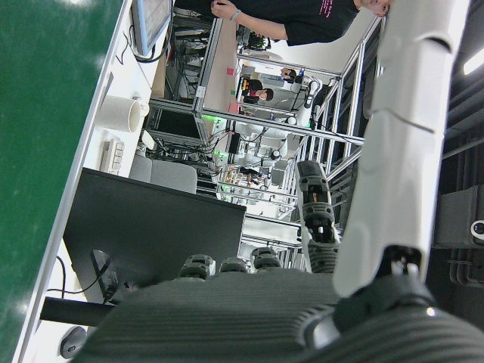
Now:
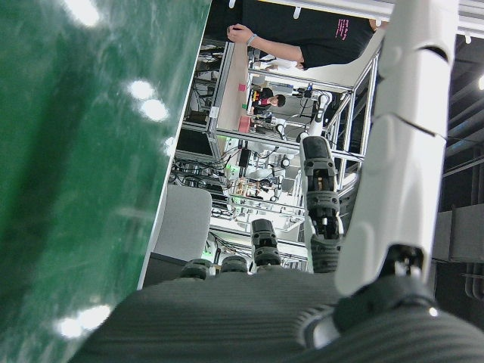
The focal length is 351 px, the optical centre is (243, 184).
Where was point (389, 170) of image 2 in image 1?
moved
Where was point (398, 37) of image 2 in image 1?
moved
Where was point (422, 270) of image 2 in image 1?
on the gripper
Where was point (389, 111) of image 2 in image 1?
moved
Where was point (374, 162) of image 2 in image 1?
moved
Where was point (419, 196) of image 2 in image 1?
moved
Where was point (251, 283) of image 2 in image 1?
on the gripper
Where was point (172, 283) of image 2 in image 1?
on the gripper
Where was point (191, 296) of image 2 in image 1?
on the gripper
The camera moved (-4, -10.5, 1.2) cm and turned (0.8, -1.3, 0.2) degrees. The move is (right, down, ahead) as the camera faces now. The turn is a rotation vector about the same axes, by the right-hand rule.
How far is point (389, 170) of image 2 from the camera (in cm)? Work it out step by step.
In image 1: it moved, so can't triangulate
Estimated depth ≈ 9.0 cm
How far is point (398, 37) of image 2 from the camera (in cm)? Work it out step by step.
In image 1: it moved, so can't triangulate
Estimated depth ≈ 9.8 cm
